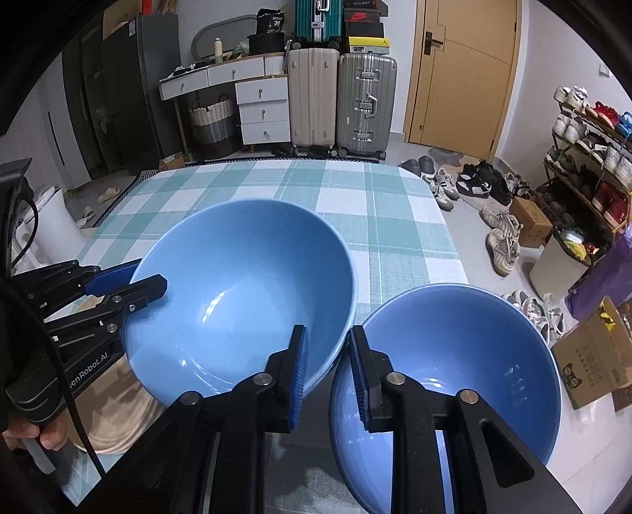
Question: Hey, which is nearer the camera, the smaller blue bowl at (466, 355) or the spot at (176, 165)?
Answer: It looks like the smaller blue bowl at (466, 355) is nearer.

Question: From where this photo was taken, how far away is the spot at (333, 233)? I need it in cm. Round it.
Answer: I'd estimate 17 cm.

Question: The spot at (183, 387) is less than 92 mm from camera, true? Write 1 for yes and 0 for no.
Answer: 0

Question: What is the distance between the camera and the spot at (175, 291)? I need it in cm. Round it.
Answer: It's about 20 cm away.

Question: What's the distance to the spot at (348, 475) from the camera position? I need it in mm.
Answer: Roughly 94 mm.

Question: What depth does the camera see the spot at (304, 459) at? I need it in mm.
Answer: It's 168 mm away.

